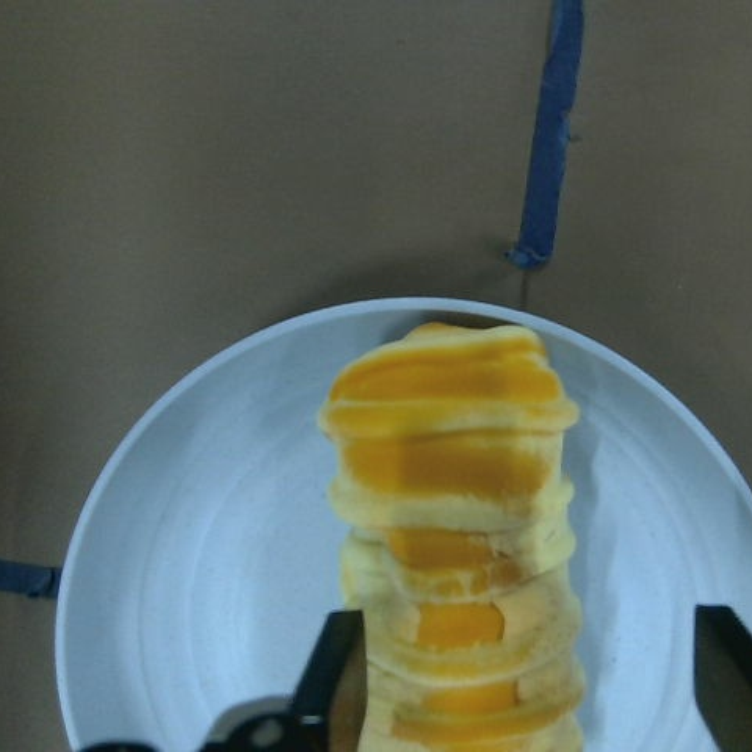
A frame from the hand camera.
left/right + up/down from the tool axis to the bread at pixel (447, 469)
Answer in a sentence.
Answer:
Move the gripper 1.8 cm left and 3.4 cm up.
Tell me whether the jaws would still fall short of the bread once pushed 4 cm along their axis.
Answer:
no
